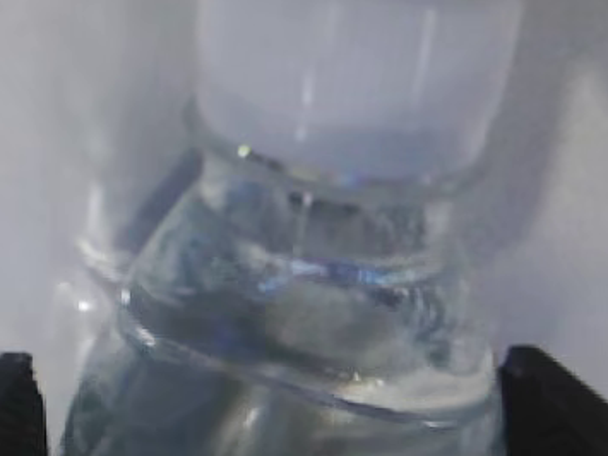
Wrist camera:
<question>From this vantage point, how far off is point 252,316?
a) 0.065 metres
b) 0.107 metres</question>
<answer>b</answer>
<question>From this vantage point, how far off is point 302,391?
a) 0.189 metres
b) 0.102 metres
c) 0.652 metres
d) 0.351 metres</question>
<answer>b</answer>
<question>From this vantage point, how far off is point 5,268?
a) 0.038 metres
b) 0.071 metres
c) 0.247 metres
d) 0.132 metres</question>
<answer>d</answer>
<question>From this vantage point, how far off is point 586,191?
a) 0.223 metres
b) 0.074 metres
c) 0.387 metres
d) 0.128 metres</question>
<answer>d</answer>
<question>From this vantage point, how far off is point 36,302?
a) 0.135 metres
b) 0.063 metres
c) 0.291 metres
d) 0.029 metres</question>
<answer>a</answer>
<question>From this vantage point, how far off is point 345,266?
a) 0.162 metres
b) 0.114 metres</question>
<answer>b</answer>
